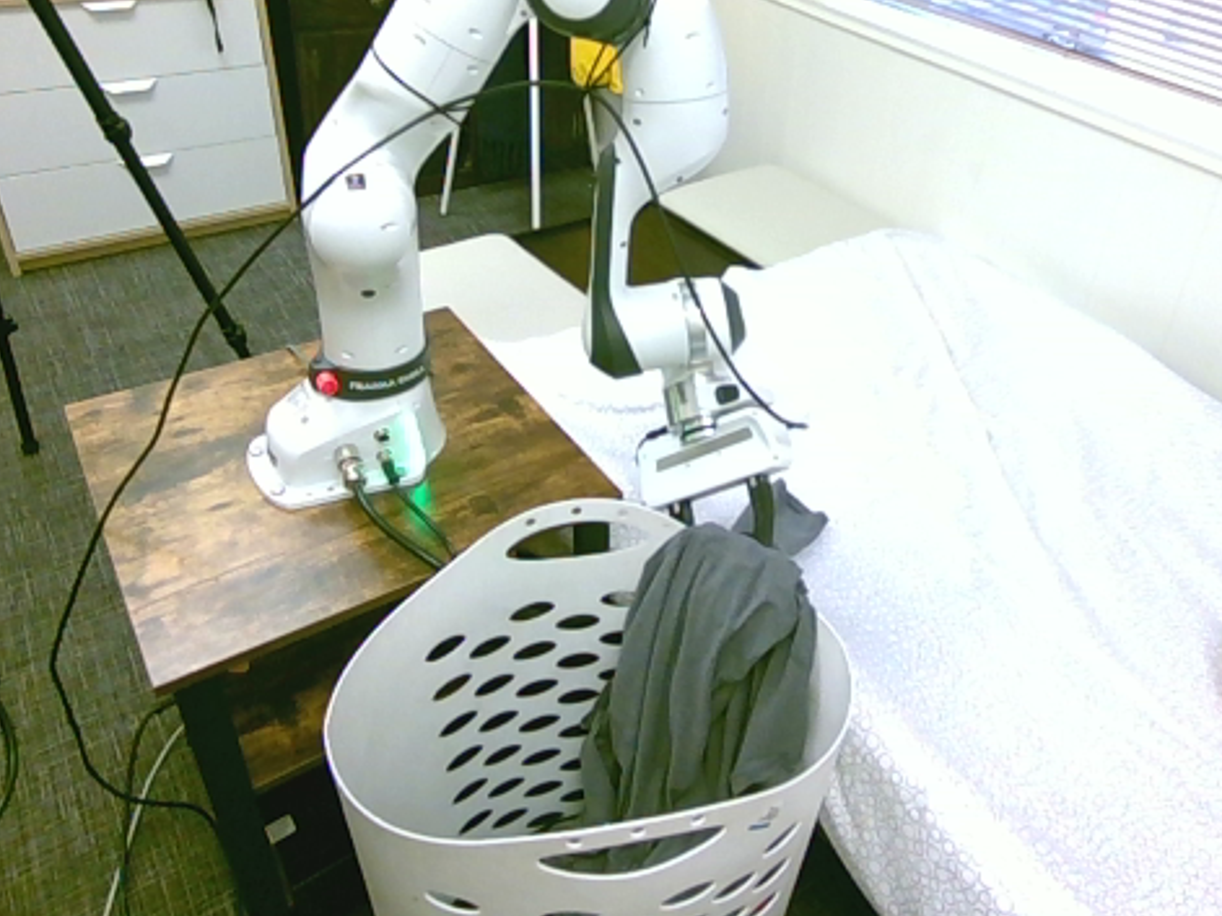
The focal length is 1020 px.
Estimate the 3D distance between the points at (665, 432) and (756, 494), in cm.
15.6
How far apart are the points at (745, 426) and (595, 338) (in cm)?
19.9
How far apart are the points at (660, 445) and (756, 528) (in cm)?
16.5
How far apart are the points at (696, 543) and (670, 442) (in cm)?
12.1
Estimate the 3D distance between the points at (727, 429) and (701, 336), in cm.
12.1
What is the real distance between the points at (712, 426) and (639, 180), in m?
0.304
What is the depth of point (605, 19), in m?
0.937
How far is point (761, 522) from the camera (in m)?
1.128
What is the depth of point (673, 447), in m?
1.208
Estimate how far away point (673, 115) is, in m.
1.019
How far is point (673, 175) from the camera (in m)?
1.050
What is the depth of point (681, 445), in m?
1.202
